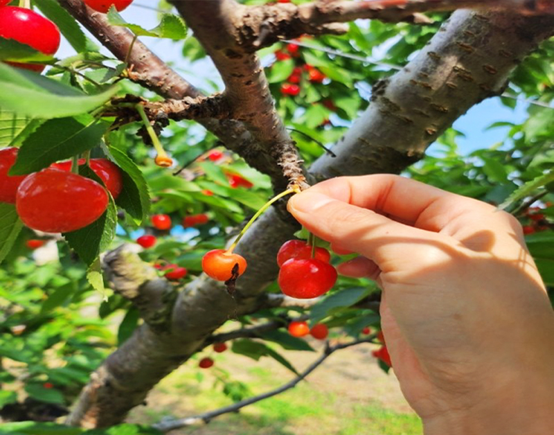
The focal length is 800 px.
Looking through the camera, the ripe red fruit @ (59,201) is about 23 cm away.
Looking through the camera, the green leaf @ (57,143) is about 23 cm away.
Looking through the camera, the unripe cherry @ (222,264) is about 28 cm away.
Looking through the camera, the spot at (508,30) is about 33 cm away.
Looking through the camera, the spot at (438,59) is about 35 cm away.
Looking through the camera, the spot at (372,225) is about 29 cm away.
